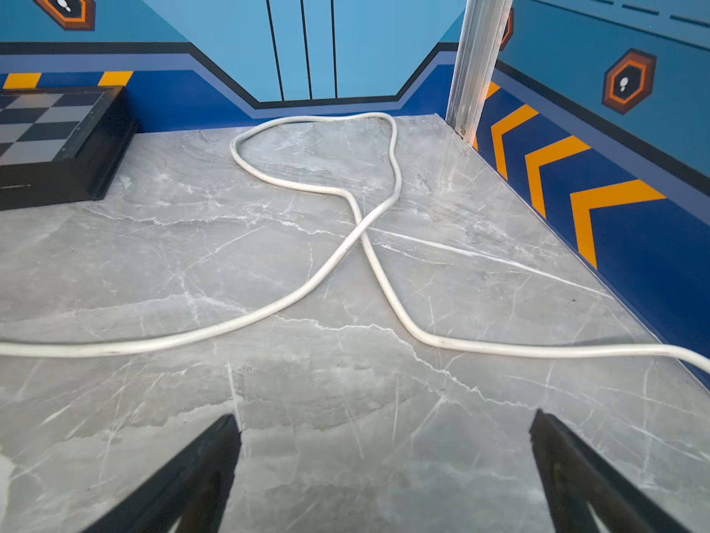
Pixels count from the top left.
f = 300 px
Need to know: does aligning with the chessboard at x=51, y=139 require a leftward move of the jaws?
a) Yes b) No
a
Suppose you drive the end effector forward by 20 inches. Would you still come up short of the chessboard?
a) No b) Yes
a
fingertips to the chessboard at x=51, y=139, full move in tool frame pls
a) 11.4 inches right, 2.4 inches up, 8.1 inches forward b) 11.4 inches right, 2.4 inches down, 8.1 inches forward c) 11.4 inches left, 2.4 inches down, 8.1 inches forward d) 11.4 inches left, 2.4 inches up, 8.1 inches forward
d
